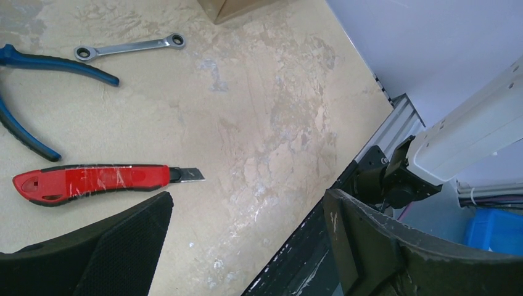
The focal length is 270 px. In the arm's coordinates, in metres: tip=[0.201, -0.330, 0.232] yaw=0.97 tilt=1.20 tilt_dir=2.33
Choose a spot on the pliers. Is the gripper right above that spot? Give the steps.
Pliers: pixel (13, 58)
Where the gripper would land: (175, 216)
Error right in the image ≈ -0.182 m
Error up in the image ≈ 0.151 m
Image right, in the arm's axes = (cos(yaw), sin(yaw)) = (cos(0.97), sin(0.97)) = (0.565, 0.825)
Image up, in the arm's axes = (-sin(yaw), cos(yaw)) = (-0.825, 0.565)
Move = error right · image right + error up · image up = -0.182 · (0.565, 0.825) + 0.151 · (-0.825, 0.565) = (-0.227, -0.065) m
New position = tip + move = (0.201, -0.330) + (-0.227, -0.065) = (-0.026, -0.395) m
Distance to move = √((-0.227)² + (-0.065)²) = 0.236 m
Lined up (within 0.02 m)? 0.236 ≥ 0.02, so no
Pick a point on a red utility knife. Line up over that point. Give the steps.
Red utility knife: pixel (51, 186)
Where the gripper would land: (175, 216)
Error right in the image ≈ -0.126 m
Error up in the image ≈ 0.023 m
Image right, in the arm's axes = (cos(yaw), sin(yaw)) = (cos(0.97), sin(0.97)) = (0.565, 0.825)
Image up, in the arm's axes = (-sin(yaw), cos(yaw)) = (-0.825, 0.565)
Move = error right · image right + error up · image up = -0.126 · (0.565, 0.825) + 0.023 · (-0.825, 0.565) = (-0.090, -0.091) m
New position = tip + move = (0.201, -0.330) + (-0.090, -0.091) = (0.111, -0.421) m
Distance to move = √((-0.090)² + (-0.091)²) = 0.128 m
Lined up before the move (within 0.02 m)? 0.128 ≥ 0.02, so no
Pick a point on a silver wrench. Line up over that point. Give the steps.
Silver wrench: pixel (86, 52)
Where the gripper would land: (175, 216)
Error right in the image ≈ -0.129 m
Error up in the image ≈ 0.189 m
Image right, in the arm's axes = (cos(yaw), sin(yaw)) = (cos(0.97), sin(0.97)) = (0.565, 0.825)
Image up, in the arm's axes = (-sin(yaw), cos(yaw)) = (-0.825, 0.565)
Move = error right · image right + error up · image up = -0.129 · (0.565, 0.825) + 0.189 · (-0.825, 0.565) = (-0.229, 0.000) m
New position = tip + move = (0.201, -0.330) + (-0.229, 0.000) = (-0.028, -0.330) m
Distance to move = √((-0.229)² + 0.000²) = 0.229 m
Lined up before the move (within 0.02 m)? 0.229 ≥ 0.02, so no
